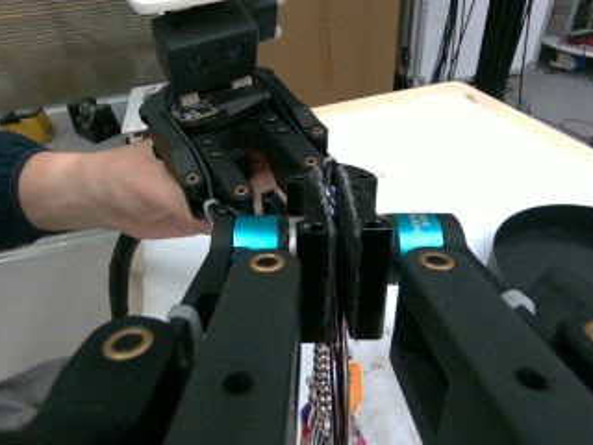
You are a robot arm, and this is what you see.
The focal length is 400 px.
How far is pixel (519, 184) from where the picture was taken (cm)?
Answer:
45.0 centimeters
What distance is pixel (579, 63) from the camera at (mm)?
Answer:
2551 millimeters
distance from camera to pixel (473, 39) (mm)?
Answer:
1688 millimeters
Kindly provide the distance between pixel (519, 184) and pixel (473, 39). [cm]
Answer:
151.9 centimeters
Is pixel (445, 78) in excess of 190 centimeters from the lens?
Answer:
No
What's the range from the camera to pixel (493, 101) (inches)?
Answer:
26.2 inches
